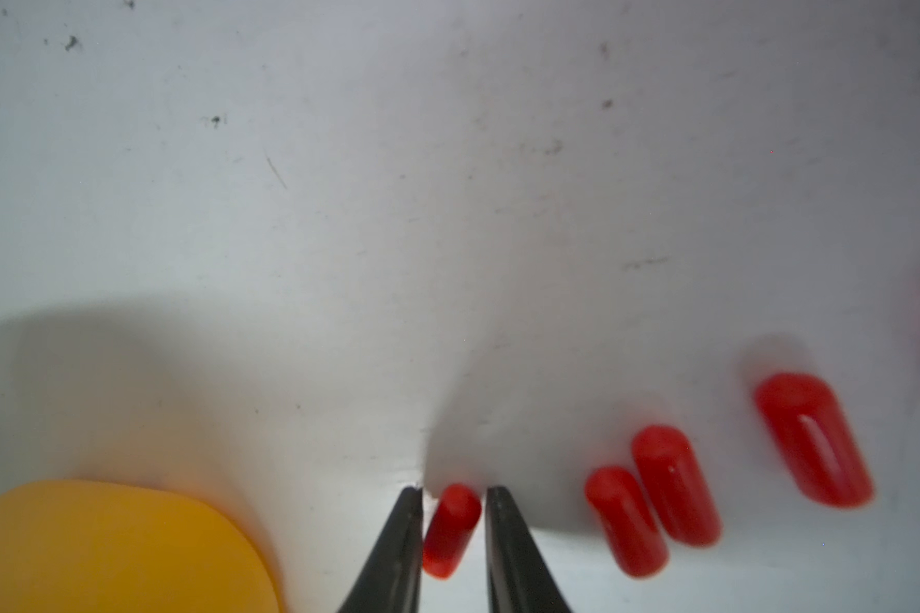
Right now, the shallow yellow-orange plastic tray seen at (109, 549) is 3.5 in from the gripper tips.
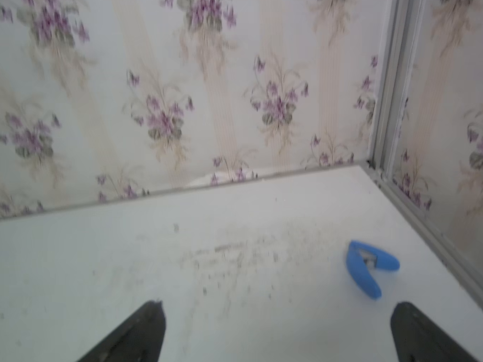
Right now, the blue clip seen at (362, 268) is 8.4 in from the gripper tips.
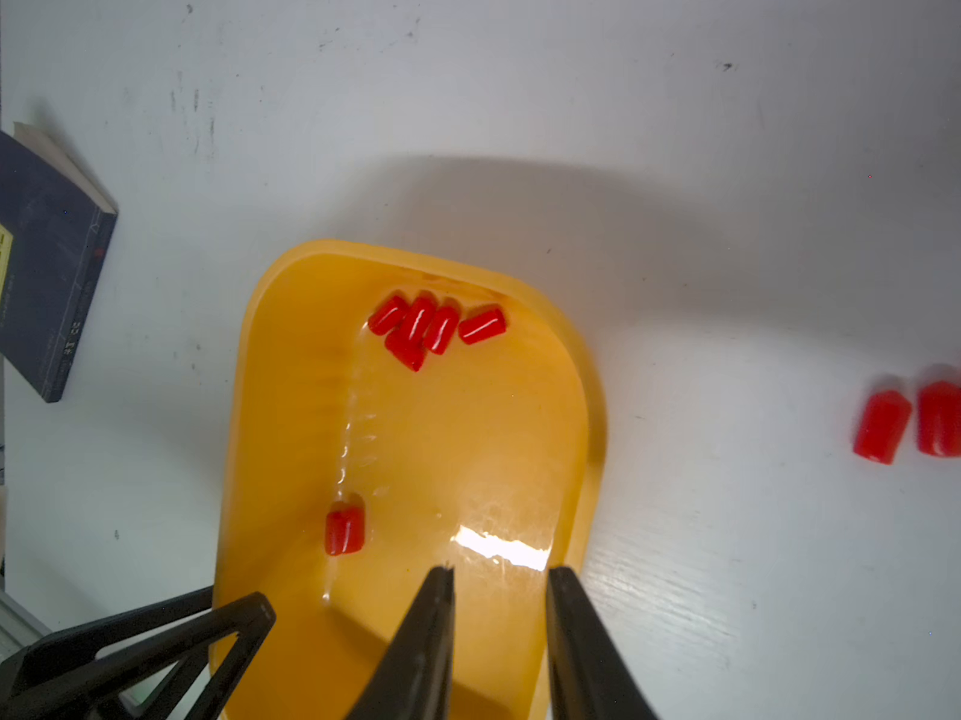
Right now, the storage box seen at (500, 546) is 4.5 in from the gripper tips.
